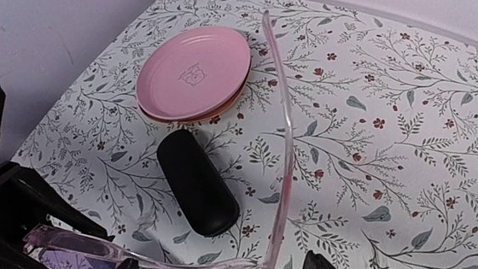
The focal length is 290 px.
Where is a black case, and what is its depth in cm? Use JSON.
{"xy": [206, 201], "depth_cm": 32.7}
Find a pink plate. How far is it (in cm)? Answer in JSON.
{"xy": [197, 69], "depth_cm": 48.2}
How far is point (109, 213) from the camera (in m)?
0.394
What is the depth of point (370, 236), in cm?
27.6
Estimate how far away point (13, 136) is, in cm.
60.4
